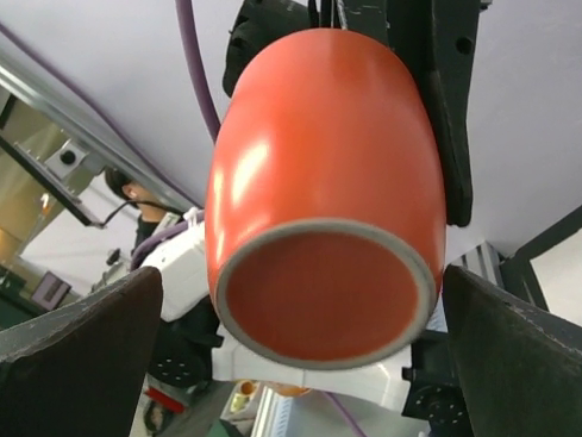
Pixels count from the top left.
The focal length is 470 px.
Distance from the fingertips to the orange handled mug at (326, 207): 0.05 meters.
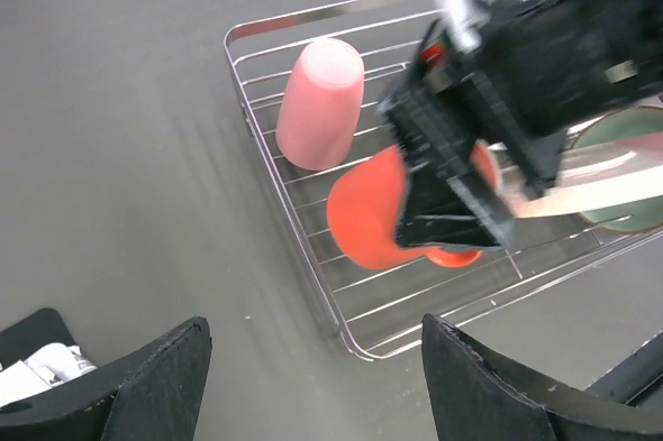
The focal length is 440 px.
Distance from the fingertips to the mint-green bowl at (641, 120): 0.42 meters.
